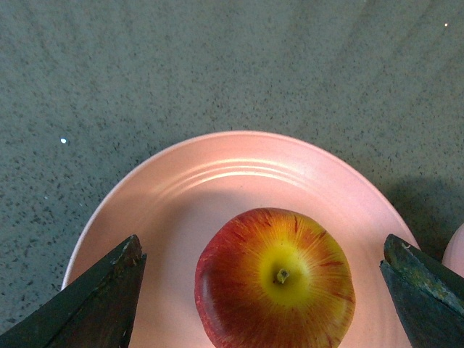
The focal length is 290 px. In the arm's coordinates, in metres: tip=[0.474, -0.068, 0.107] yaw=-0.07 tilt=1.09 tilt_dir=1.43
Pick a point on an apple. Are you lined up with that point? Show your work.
Apple: at (274, 284)
Spot straight below the gripper: (247, 254)
Gap right in the picture ≈ 0.011 m
Gap up in the picture ≈ -0.011 m
Picture right, in the arm's axes = (cos(yaw), sin(yaw)) = (cos(-0.07), sin(-0.07)) = (0.998, -0.070)
Picture up, in the arm's axes = (-sin(yaw), cos(yaw)) = (0.070, 0.998)
Move = gap right × picture right + gap up × picture up = 0.011 × (0.998, -0.070) + (-0.011) × (0.070, 0.998) = (0.010, -0.012) m
Target = tip + move = (0.474, -0.068) + (0.010, -0.012) = (0.484, -0.080) m
Length of the move = √(0.010² + (-0.012)²) = 0.016 m
Lined up (within 0.02 m)? 0.016 < 0.02, so yes
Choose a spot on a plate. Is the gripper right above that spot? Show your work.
Plate: at (175, 201)
Spot straight below the gripper: (247, 254)
Gap right in the picture ≈ -0.034 m
Gap up in the picture ≈ 0.049 m
Picture right, in the arm's axes = (cos(yaw), sin(yaw)) = (cos(-0.07), sin(-0.07)) = (0.998, -0.070)
Picture up, in the arm's axes = (-sin(yaw), cos(yaw)) = (0.070, 0.998)
Move = gap right × picture right + gap up × picture up = -0.034 × (0.998, -0.070) + 0.049 × (0.070, 0.998) = (-0.031, 0.051) m
Target = tip + move = (0.474, -0.068) + (-0.031, 0.051) = (0.443, -0.017) m
Length of the move = √((-0.031)² + 0.051²) = 0.060 m
Lined up (within 0.02 m)? 0.060 ≥ 0.02, so no
